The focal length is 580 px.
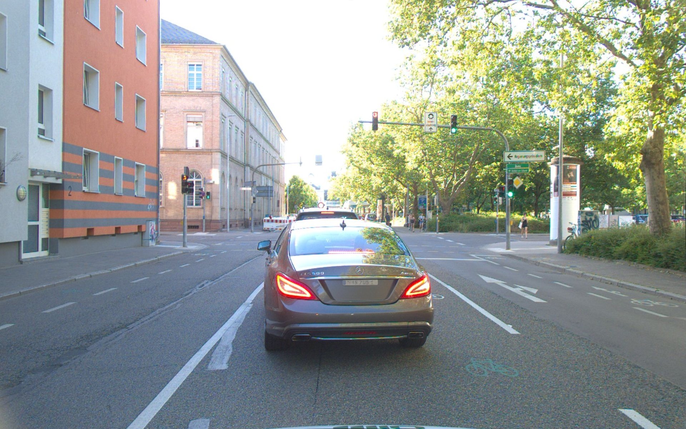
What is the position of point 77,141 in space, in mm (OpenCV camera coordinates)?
(-8781, -2145, 18701)

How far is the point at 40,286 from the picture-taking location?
12.1 meters

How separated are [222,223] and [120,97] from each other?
22865 millimetres

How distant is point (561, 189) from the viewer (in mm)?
28219

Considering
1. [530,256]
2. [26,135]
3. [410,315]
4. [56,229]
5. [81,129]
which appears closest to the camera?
[410,315]

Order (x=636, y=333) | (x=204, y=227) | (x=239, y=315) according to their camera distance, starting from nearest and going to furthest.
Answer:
(x=636, y=333)
(x=239, y=315)
(x=204, y=227)

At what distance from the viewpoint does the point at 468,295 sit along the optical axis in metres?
11.2

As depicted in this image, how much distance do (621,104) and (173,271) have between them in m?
13.6

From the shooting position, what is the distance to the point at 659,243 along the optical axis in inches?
644

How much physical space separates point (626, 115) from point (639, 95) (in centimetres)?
81

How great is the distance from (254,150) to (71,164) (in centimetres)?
4287

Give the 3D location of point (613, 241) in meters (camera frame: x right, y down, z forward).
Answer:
(8.74, 0.95, 19.04)

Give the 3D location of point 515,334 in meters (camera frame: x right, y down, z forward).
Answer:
(2.17, 1.52, 7.48)

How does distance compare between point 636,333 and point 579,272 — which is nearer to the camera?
point 636,333

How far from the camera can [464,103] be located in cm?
4524

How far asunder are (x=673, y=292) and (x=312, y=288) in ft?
31.0

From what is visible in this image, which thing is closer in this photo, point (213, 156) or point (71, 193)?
point (71, 193)

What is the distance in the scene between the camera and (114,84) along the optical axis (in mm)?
21832

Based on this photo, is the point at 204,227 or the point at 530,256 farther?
the point at 204,227

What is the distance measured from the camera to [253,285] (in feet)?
40.1

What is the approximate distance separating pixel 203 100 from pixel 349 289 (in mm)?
40976

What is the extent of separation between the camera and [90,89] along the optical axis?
804 inches

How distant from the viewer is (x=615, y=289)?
1282 cm
